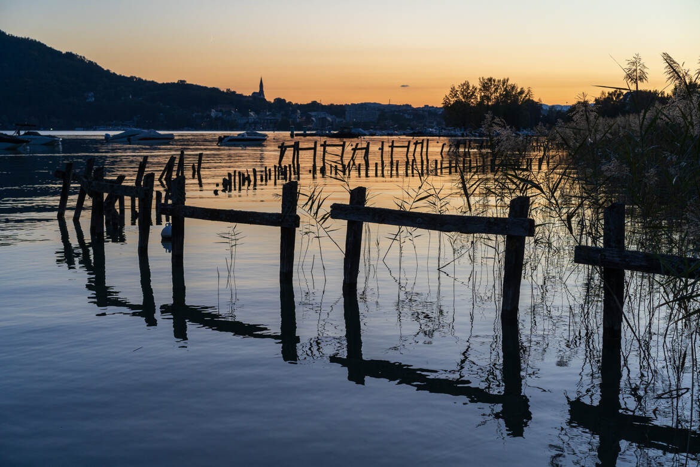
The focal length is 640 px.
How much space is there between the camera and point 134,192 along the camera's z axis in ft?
51.8

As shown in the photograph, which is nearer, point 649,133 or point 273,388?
point 273,388

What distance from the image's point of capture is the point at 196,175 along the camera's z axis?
49125 mm

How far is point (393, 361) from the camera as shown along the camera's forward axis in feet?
27.2

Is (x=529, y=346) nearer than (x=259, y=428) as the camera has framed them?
No

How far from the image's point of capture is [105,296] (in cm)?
1187

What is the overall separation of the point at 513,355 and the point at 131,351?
5136mm

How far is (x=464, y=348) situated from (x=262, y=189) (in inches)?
1204

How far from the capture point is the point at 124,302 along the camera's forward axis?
1147cm

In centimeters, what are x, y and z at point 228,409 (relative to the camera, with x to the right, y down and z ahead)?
(-127, 184, 667)

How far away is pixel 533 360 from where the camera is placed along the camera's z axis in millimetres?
8328

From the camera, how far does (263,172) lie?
53094mm

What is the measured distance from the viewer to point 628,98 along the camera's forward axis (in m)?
9.27

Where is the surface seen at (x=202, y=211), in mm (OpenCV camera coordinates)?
(-2878, -438, 12445)

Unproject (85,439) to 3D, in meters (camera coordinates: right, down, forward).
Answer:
(-2.46, 1.92, 5.93)

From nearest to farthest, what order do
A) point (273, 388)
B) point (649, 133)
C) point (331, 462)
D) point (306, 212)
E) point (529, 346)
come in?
point (331, 462), point (273, 388), point (529, 346), point (649, 133), point (306, 212)

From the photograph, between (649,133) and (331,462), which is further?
(649,133)

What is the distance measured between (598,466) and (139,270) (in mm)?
11131

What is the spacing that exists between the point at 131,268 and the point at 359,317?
6.55 meters

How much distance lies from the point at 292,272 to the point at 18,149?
75.3 m

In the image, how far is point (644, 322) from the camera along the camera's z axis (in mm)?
9680

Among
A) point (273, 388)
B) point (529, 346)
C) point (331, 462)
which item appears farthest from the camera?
point (529, 346)

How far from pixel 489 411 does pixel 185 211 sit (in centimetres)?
805
